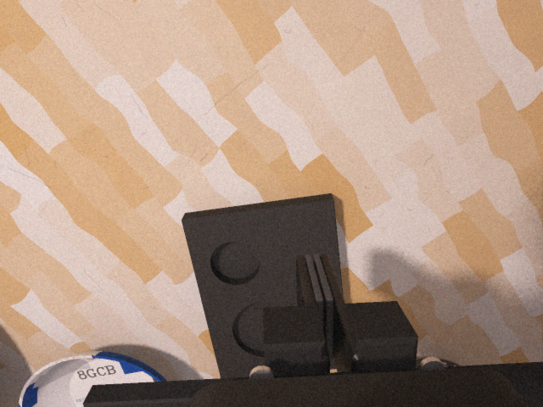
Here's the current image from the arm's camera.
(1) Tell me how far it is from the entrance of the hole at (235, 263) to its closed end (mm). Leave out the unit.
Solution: 6
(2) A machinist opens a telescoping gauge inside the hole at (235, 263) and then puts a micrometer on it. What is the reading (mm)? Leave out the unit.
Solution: 24
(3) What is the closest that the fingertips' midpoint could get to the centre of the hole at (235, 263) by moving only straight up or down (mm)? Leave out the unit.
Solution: 38
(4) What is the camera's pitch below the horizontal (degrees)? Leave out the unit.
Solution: 69
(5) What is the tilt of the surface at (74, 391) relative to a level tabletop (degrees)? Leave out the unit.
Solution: 1
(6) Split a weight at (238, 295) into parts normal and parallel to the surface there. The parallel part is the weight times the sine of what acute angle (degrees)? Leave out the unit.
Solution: 0
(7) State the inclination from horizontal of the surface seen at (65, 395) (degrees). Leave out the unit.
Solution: 32
